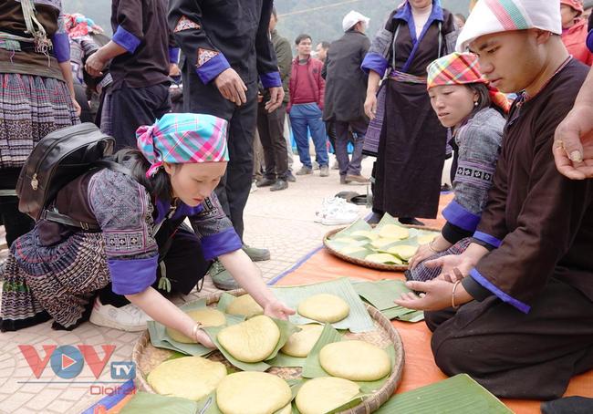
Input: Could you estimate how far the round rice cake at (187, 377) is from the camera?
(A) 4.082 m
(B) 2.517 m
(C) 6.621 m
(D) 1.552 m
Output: D
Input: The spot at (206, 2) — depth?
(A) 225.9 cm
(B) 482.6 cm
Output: A
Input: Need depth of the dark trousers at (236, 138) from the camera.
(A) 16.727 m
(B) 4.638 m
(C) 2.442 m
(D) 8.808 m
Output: C
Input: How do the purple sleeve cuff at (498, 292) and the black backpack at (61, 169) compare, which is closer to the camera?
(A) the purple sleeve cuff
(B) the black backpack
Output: A
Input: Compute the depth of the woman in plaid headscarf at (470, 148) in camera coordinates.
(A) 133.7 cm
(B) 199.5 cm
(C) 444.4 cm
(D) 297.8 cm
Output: B
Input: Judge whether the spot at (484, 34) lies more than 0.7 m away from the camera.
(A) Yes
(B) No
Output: A
